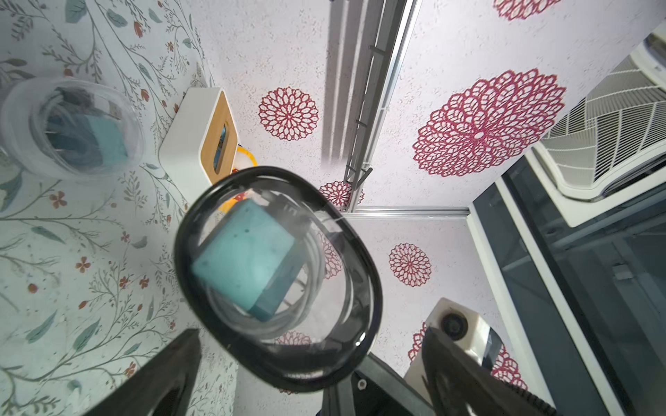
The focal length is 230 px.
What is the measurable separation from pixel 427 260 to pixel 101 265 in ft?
3.18

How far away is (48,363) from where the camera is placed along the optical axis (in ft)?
0.64

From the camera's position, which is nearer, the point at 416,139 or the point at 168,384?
the point at 168,384

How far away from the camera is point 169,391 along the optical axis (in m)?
0.07

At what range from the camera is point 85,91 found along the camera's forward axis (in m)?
0.21

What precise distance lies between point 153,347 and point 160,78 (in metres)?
0.35

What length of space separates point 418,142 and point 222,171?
0.59m

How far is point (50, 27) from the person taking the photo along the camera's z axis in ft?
0.64

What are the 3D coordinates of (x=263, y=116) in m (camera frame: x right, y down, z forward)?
(-0.152, -0.239, 0.665)

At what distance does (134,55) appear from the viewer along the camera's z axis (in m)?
0.28

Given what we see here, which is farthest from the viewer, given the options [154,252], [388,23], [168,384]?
[388,23]

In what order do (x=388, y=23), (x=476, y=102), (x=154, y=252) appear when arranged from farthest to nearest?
1. (x=476, y=102)
2. (x=388, y=23)
3. (x=154, y=252)

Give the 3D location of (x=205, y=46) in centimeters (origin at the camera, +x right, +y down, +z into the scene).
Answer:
(-23.9, -32.2, 50.1)

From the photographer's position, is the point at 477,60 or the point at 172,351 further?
the point at 477,60

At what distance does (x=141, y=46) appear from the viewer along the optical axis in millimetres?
298

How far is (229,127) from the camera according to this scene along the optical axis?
0.45 metres

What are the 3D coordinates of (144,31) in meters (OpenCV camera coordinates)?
(-0.223, -0.214, 0.302)

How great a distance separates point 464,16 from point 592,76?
379 millimetres

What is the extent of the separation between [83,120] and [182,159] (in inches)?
5.46

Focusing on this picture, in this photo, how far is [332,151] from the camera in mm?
778

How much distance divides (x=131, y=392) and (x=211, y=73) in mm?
578

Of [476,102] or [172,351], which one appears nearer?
[172,351]

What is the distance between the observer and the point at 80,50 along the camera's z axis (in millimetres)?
220
